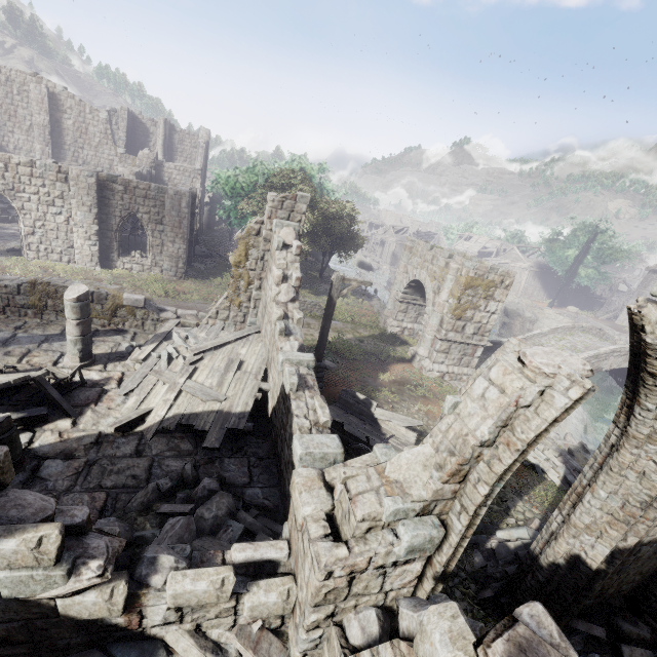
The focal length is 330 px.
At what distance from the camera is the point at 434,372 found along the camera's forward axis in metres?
16.8

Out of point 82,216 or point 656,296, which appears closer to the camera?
point 656,296

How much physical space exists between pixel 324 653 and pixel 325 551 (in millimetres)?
1453

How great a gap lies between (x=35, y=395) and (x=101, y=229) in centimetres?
1648

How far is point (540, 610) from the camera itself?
2.14m

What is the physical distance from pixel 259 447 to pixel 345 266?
207ft

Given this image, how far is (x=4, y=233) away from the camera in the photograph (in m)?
24.1

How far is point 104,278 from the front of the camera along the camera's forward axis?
20.1 m

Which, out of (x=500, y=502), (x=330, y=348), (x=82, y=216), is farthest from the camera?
(x=82, y=216)

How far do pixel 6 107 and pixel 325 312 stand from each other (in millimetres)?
41265

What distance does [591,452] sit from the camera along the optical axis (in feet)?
51.5

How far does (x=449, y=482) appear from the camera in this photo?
3596 millimetres

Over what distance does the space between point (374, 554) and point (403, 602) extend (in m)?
0.70

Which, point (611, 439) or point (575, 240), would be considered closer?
point (611, 439)

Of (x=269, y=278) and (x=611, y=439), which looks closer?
(x=611, y=439)

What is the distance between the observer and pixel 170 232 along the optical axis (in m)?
21.3

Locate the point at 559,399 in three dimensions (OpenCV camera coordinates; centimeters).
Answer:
(226, 70, 321)

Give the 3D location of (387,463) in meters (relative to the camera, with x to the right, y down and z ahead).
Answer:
(0.70, 1.60, 3.89)

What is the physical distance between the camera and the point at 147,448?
719cm

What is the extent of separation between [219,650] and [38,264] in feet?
79.6

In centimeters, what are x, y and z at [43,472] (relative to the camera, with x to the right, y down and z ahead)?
(-533, 270, 614)

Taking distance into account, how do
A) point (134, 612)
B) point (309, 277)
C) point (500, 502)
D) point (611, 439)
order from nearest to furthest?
1. point (134, 612)
2. point (611, 439)
3. point (500, 502)
4. point (309, 277)

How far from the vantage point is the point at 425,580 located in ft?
13.5
